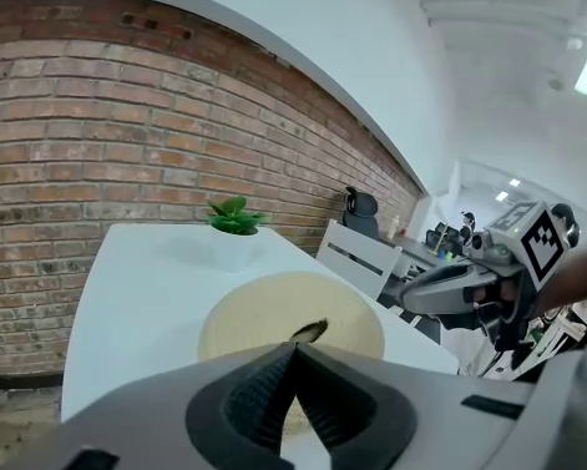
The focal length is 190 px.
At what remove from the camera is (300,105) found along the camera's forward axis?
757 mm

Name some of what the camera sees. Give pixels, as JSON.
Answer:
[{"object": "box", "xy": [264, 318]}]

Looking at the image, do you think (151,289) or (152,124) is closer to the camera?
(151,289)

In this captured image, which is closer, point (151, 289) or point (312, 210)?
point (151, 289)

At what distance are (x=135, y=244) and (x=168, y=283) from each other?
19.5 cm

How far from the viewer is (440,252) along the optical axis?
69.56 inches

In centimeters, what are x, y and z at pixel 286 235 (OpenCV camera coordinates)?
(-3.9, 0.0, 99.3)

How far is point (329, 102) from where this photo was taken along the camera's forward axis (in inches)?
33.33

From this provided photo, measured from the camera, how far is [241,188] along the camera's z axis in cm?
73.4

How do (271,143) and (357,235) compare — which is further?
(357,235)

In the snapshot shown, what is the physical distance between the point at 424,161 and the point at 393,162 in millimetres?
437

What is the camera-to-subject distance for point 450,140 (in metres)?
1.949

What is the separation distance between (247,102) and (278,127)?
0.166 meters

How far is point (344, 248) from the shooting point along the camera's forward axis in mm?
880

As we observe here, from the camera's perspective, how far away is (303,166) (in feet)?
2.953

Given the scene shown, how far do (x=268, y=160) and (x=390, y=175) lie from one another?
1290 millimetres

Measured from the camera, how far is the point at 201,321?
0.265 metres

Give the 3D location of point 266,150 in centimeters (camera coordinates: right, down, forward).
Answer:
(-11.1, -35.0, 74.0)
